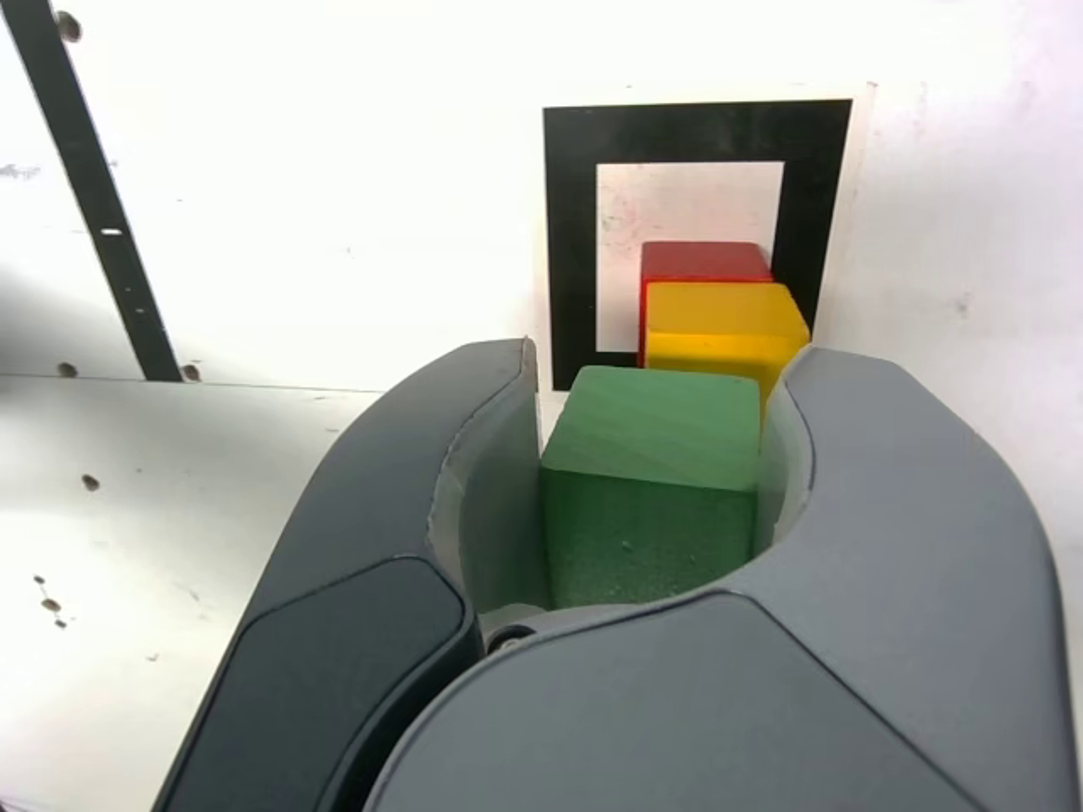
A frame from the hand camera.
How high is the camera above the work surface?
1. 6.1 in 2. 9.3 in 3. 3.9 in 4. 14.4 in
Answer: 2
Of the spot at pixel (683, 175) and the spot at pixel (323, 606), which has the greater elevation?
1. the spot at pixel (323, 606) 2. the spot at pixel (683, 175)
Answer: 1
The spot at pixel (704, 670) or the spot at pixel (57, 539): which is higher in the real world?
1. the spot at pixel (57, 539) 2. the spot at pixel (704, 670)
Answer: 2
